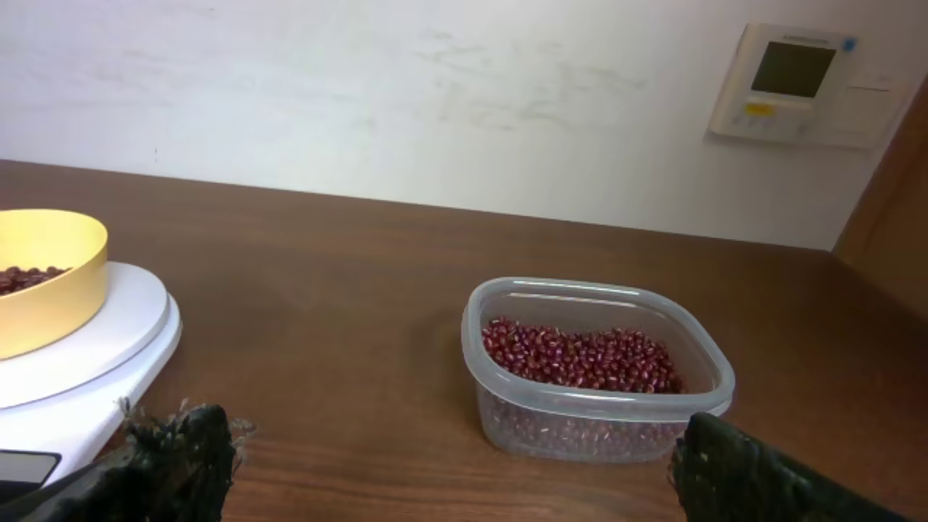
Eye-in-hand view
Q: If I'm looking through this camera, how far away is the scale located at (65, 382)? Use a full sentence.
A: In camera coordinates, the scale located at (65, 382) has a depth of 26.2 cm.
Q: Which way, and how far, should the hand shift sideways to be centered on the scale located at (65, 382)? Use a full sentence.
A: To line the gripper up with the scale located at (65, 382), it needs to move 22.2 cm to the left.
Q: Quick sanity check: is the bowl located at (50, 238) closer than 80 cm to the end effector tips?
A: Yes
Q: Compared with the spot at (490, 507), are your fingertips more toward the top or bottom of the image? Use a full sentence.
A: The fingertips are nearer the top of the image than the spot at (490, 507).
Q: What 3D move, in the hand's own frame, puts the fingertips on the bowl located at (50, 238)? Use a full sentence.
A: It's 28.1 cm to the left, 4.7 cm down and 22.1 cm forward.
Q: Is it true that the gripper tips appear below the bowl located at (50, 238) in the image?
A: Yes.
